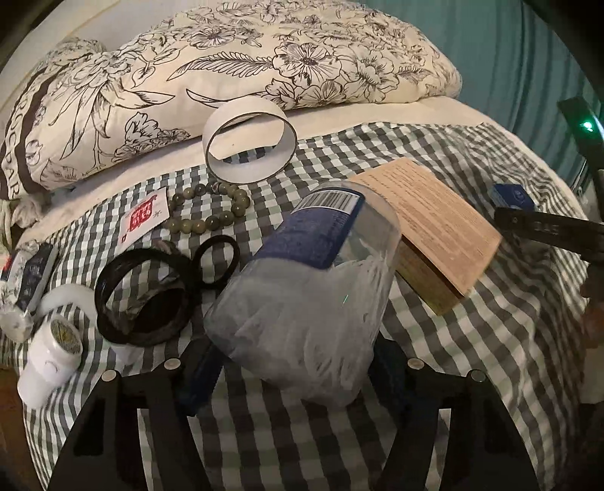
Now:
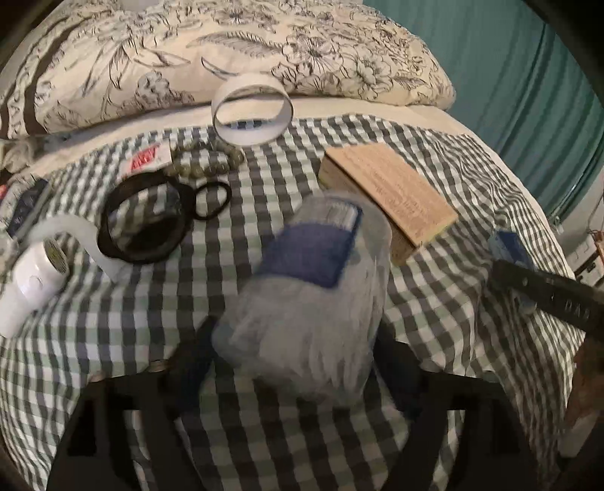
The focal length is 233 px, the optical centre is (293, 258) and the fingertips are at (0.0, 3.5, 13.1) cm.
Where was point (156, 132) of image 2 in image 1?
[153, 180]
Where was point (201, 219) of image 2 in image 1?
[209, 288]
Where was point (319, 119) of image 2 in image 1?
[328, 136]
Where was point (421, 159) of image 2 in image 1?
[448, 166]
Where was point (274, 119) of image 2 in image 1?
[278, 145]
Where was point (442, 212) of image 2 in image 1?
[486, 238]
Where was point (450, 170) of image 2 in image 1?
[480, 175]
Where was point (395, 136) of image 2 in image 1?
[416, 143]
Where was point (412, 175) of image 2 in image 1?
[444, 193]
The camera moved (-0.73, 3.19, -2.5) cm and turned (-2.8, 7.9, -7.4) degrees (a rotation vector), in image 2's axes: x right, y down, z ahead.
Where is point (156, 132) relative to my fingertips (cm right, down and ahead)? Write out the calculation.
Same point in image 1: (153, 180)
Lens distortion: too large to triangulate
Estimated depth ≈ 21.5 cm
Right of the camera ≈ -16.6 cm
Down from the camera ≈ -15.2 cm
Offset = (right, down, depth) - fingertips = (-16.6, -15.2, 21.5) - (0.0, 3.5, 13.1) = (-16.6, -18.7, 8.4) cm
Between the fingers? no
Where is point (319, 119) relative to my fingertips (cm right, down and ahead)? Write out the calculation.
Same point in image 1: (328, 136)
Lens distortion: too large to triangulate
Estimated depth ≈ 25.1 cm
Right of the camera ≈ 3.2 cm
Down from the camera ≈ -17.2 cm
Offset = (right, down, depth) - fingertips = (3.2, -17.2, 25.1) - (0.0, 3.5, 13.1) = (3.2, -20.7, 12.0) cm
Between the fingers? no
